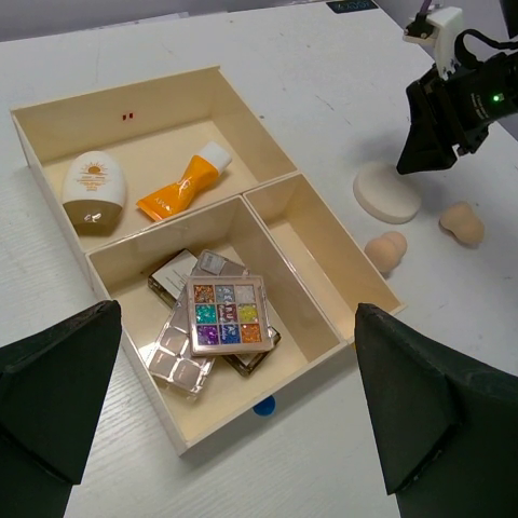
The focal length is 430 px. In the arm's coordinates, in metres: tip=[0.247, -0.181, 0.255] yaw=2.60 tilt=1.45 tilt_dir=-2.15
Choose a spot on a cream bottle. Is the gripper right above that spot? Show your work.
Cream bottle: at (94, 189)
Where the gripper would land: (175, 428)
Error right in the picture ≈ -0.101 m
Error up in the picture ≈ 0.214 m
Picture right, in the arm's axes = (cos(yaw), sin(yaw)) = (cos(2.60), sin(2.60)) = (-0.857, 0.516)
Picture up, in the arm's axes = (-sin(yaw), cos(yaw)) = (-0.516, -0.857)
Move = error right * picture right + error up * picture up = -0.101 * (-0.857, 0.516) + 0.214 * (-0.516, -0.857) = (-0.024, -0.236) m
New position = tip + move = (0.247, -0.181) + (-0.024, -0.236) = (0.223, -0.417) m
Distance to move = sqrt((-0.024)^2 + (-0.236)^2) = 0.237 m
Lined up (within 0.02 m)? 0.237 >= 0.02, so no
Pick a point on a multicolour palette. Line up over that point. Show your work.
Multicolour palette: at (229, 321)
Where the gripper would land: (175, 428)
Error right in the picture ≈ 0.037 m
Error up in the picture ≈ 0.090 m
Picture right, in the arm's axes = (cos(yaw), sin(yaw)) = (cos(2.60), sin(2.60)) = (-0.857, 0.516)
Picture up, in the arm's axes = (-sin(yaw), cos(yaw)) = (-0.516, -0.857)
Move = error right * picture right + error up * picture up = 0.037 * (-0.857, 0.516) + 0.090 * (-0.516, -0.857) = (-0.078, -0.058) m
New position = tip + move = (0.247, -0.181) + (-0.078, -0.058) = (0.169, -0.239) m
Distance to move = sqrt((-0.078)^2 + (-0.058)^2) = 0.097 m
Already lined up (within 0.02 m)? 0.097 >= 0.02, so no
